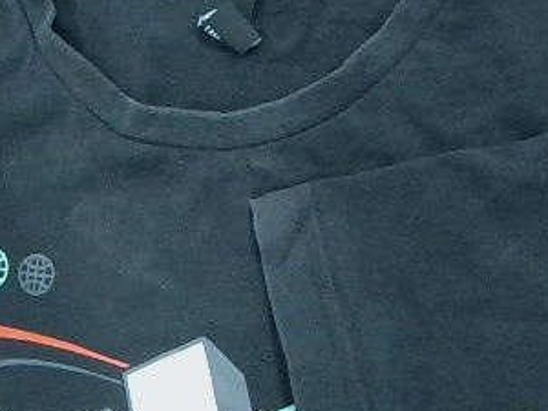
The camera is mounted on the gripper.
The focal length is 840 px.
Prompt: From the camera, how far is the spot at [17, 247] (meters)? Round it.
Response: 0.36 meters from the camera.

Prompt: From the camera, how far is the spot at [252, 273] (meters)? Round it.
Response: 0.33 meters from the camera.

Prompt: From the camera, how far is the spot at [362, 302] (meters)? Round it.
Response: 0.31 meters from the camera.

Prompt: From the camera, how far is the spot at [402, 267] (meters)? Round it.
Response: 0.31 meters from the camera.

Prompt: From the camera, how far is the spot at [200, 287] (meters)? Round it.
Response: 0.34 meters from the camera.

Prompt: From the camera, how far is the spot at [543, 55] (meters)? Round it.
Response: 0.31 meters from the camera.

